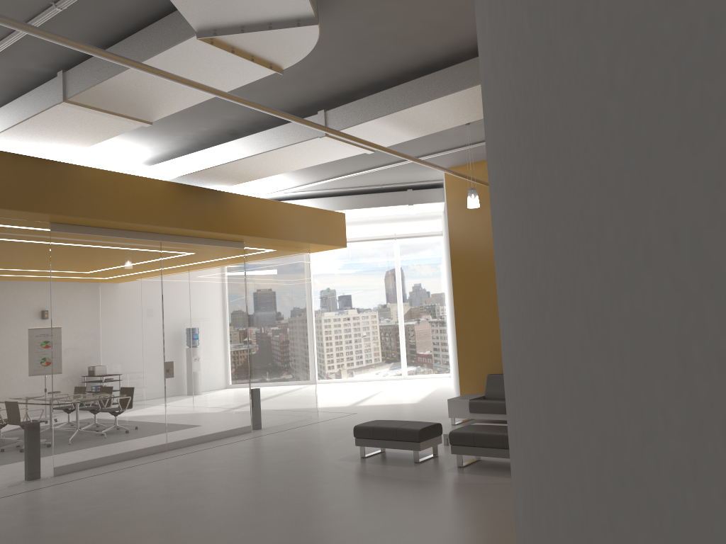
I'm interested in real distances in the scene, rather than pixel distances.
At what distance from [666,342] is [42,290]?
8.54 metres

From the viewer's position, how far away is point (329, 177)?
38.6ft

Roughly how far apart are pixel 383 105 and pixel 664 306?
6506 millimetres

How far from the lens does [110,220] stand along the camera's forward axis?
27.8 ft

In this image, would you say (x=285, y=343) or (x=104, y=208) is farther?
(x=285, y=343)

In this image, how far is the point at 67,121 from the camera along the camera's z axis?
6.92 metres

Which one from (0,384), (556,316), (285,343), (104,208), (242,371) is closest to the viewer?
(556,316)

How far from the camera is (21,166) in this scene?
759 cm

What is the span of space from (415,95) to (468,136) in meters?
2.38

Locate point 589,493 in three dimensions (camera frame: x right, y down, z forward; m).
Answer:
(0.55, 0.53, 1.52)

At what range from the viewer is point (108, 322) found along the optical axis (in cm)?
884

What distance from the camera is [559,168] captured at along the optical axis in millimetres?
1601

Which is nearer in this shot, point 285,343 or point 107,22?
point 107,22

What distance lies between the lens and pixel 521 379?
2640mm

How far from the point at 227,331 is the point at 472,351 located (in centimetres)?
428

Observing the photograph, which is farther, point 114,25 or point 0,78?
point 0,78

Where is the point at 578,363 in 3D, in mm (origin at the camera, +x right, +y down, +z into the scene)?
(527, 223, 1536)

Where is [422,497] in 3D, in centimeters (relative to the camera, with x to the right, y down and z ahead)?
(58, 217, 603)

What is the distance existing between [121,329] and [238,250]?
2.63m

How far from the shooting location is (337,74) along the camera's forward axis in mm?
7036

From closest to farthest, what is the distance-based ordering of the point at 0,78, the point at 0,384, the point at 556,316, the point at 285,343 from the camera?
the point at 556,316 < the point at 0,78 < the point at 0,384 < the point at 285,343

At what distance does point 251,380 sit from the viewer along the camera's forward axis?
10861mm

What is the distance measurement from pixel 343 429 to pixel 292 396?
5.20ft
